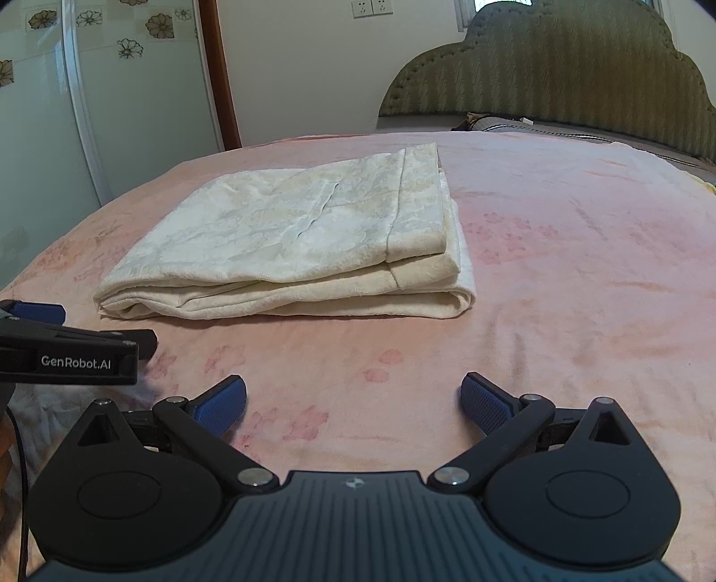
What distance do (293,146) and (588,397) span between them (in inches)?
28.11

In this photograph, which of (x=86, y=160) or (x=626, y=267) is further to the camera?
(x=86, y=160)

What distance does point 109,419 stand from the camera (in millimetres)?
68

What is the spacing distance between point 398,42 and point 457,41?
25.9 cm

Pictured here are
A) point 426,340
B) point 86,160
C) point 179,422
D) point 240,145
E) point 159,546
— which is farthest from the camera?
point 240,145

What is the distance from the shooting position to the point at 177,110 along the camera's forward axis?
1.16m

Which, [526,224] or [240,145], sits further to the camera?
[240,145]

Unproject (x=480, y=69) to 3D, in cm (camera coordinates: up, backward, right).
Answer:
(100.7, -111.9, 52.0)

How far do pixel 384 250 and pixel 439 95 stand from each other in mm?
1411

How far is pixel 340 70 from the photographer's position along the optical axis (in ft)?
4.20

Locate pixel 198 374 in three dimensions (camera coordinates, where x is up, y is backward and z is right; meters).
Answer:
(-0.038, -0.163, -0.087)

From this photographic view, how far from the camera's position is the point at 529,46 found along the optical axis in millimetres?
989

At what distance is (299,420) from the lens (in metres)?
0.14

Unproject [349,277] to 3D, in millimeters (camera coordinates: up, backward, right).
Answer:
(14, -185, -6)

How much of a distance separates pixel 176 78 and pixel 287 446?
1.66m

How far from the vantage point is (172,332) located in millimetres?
196

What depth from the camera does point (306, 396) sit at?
14.6 cm

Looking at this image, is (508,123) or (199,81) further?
(199,81)

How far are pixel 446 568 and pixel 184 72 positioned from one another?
178.1 centimetres

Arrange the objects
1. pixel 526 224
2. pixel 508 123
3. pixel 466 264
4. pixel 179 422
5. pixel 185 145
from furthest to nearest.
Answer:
1. pixel 185 145
2. pixel 508 123
3. pixel 526 224
4. pixel 466 264
5. pixel 179 422

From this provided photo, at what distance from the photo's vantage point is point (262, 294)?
0.620 ft

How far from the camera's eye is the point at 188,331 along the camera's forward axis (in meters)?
0.20

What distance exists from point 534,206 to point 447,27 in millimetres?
1356
